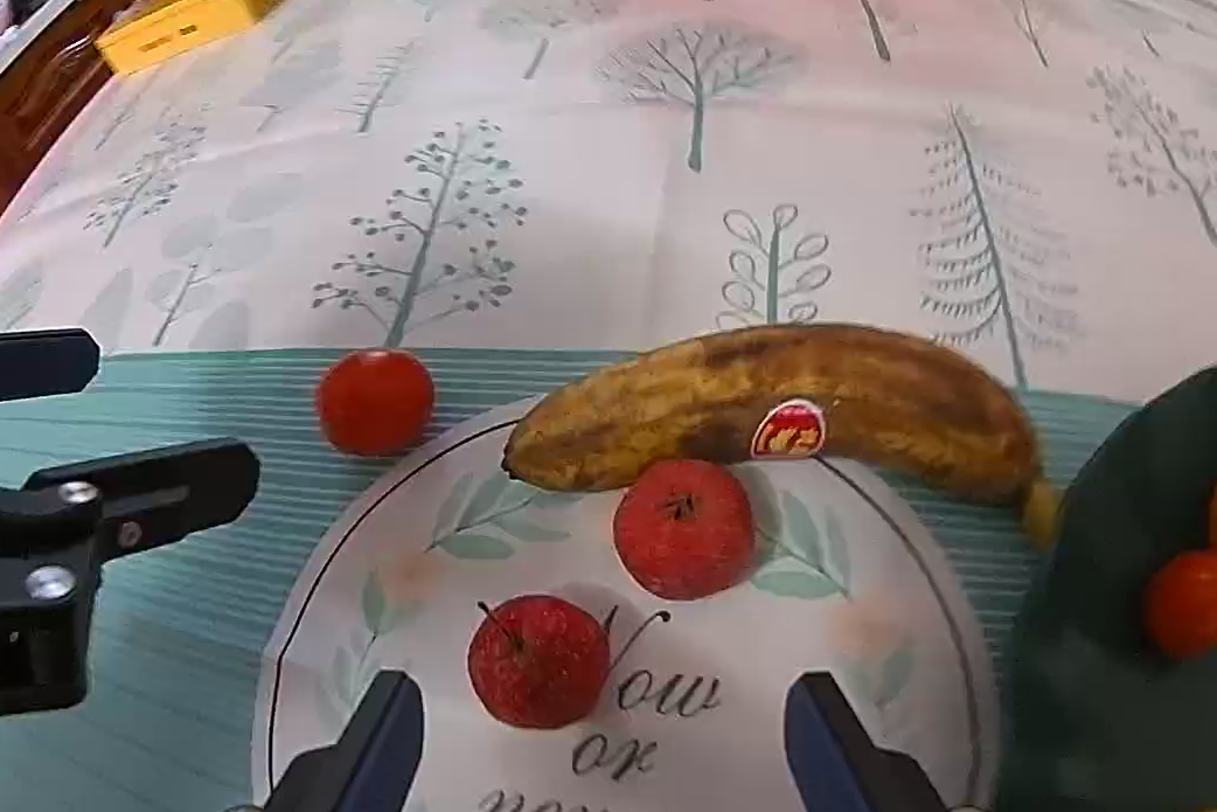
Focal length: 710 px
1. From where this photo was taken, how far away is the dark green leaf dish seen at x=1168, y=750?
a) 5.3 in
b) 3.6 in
a) 5.3 in
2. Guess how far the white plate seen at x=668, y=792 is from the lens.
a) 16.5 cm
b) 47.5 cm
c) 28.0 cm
a) 16.5 cm
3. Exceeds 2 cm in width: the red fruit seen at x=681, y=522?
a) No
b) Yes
b) Yes
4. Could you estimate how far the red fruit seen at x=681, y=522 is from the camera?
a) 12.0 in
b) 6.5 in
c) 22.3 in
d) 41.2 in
b) 6.5 in
